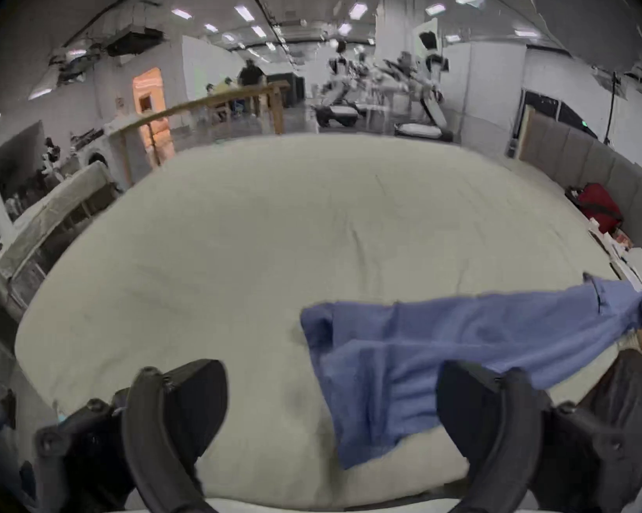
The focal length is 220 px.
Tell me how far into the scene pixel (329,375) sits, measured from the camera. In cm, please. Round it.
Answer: 17 cm
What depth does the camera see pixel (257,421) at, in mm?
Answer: 146 mm
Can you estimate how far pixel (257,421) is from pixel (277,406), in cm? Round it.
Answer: 2 cm
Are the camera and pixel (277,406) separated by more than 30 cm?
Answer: no
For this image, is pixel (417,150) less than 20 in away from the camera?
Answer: no
